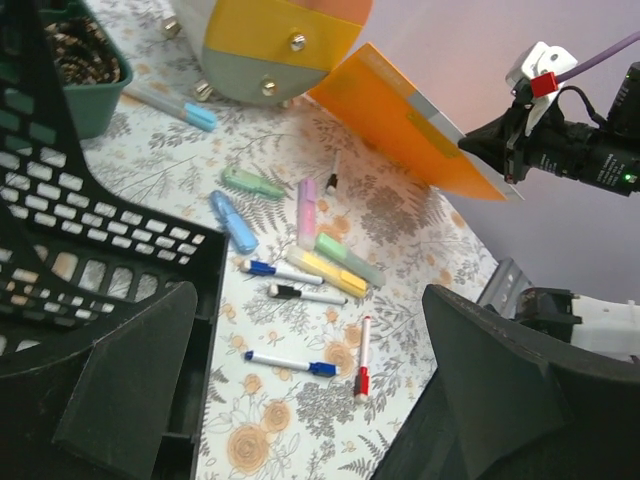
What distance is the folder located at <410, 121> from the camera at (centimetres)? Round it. Depth: 58 centimetres.
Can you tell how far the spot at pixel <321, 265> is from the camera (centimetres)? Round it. Looks like 50 centimetres.
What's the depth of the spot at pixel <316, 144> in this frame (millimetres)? It's roughly 650 millimetres from the lens.
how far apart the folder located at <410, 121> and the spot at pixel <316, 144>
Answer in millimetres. They're about 155 millimetres apart.
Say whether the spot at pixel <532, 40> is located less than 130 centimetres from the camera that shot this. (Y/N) Y.
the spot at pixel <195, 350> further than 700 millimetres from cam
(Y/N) N.
